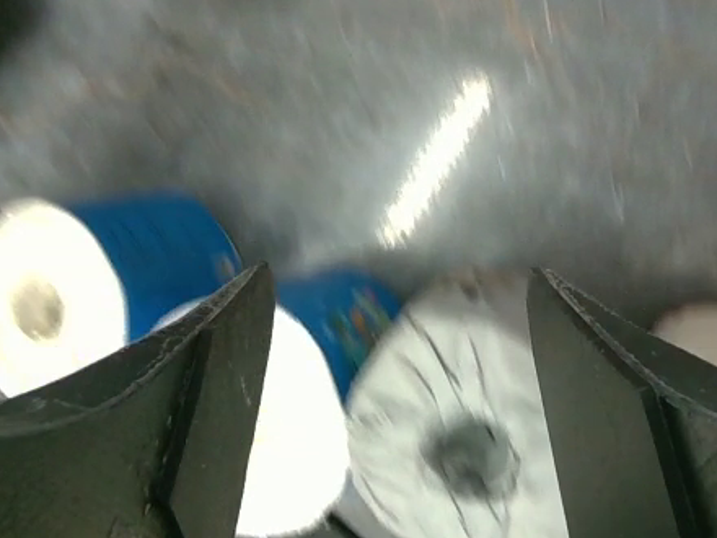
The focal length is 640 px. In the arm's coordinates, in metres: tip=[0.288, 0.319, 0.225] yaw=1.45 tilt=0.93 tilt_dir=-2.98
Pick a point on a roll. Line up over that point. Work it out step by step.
Roll: at (452, 463)
Spot straight below the gripper: (537, 235)
Error right in the picture ≈ -0.016 m
Error up in the picture ≈ -0.083 m
Picture right, in the arm's axes = (cos(yaw), sin(yaw)) = (cos(1.45), sin(1.45)) = (0.121, 0.993)
Picture up, in the arm's axes = (-sin(yaw), cos(yaw)) = (-0.993, 0.121)
Move = error right × picture right + error up × picture up = -0.016 × (0.121, 0.993) + (-0.083) × (-0.993, 0.121) = (0.080, -0.026) m
New position = tip + move = (0.288, 0.319) + (0.080, -0.026) = (0.368, 0.293) m
Distance to move = √(0.080² + (-0.026)²) = 0.084 m
Lined up before moving (within 0.02 m)? 0.084 ≥ 0.02, so no
